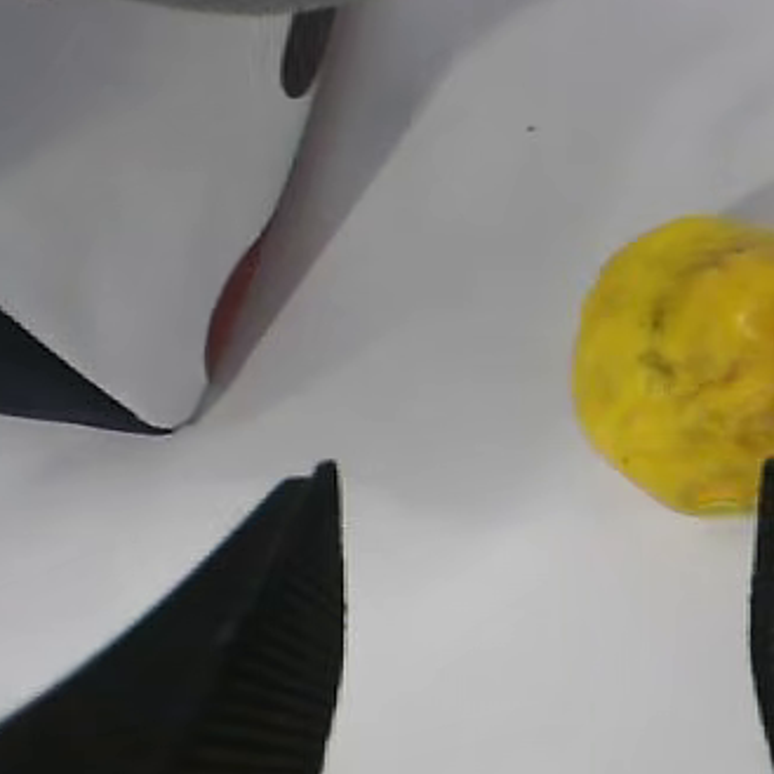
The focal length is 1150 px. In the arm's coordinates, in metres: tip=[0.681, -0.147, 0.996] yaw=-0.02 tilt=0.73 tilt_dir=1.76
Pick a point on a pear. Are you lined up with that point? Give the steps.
Pear: at (732, 365)
Where the gripper would land if it went straight down: (660, 600)
Offset right in the image ≈ 0.021 m
Offset up in the image ≈ 0.041 m
Image right, in the arm's axes = (cos(yaw), sin(yaw)) = (cos(-0.02), sin(-0.02)) = (1.000, -0.020)
Image up, in the arm's axes = (-sin(yaw), cos(yaw)) = (0.020, 1.000)
Move = offset right * image right + offset up * image up = 0.021 * (1.000, -0.020) + 0.041 * (0.020, 1.000) = (0.022, 0.041) m
Target = tip + move = (0.681, -0.147) + (0.022, 0.041) = (0.703, -0.106) m
Distance to move = sqrt(0.022^2 + 0.041^2) = 0.047 m
Lined up (within 0.02 m)? 0.047 >= 0.02, so no
